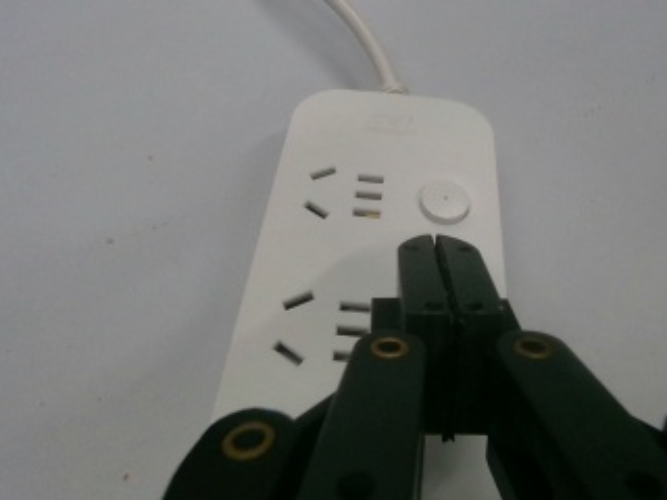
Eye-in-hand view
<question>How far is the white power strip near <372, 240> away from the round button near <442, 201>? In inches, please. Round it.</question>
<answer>About 1 in, straight-line.</answer>
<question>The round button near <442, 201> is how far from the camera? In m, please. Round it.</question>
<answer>It's about 0.13 m away.</answer>
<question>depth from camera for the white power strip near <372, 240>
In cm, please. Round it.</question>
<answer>About 12 cm from the camera.</answer>
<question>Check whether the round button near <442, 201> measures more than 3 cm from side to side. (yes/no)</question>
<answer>No.</answer>
